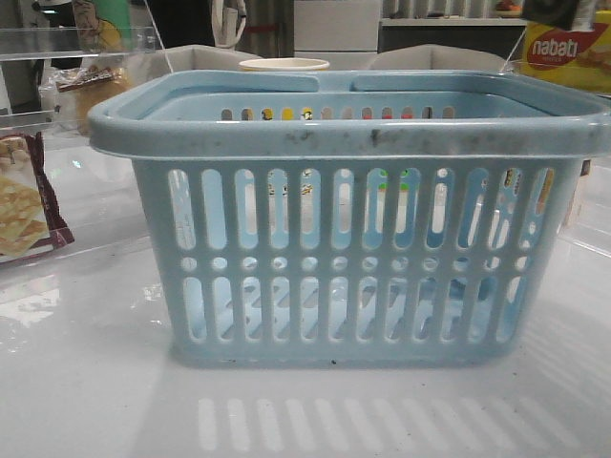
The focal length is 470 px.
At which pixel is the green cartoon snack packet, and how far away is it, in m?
(102, 26), 0.587 m
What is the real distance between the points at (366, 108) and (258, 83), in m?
0.104
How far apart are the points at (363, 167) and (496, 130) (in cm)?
7.2
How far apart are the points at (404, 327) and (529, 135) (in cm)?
14.8
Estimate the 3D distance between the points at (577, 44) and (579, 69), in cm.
3.0
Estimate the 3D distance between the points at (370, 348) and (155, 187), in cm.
17.9
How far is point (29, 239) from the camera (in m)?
0.472
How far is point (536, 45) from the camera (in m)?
0.621
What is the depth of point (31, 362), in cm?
34.8
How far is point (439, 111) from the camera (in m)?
0.445
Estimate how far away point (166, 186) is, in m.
0.273
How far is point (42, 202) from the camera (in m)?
0.480
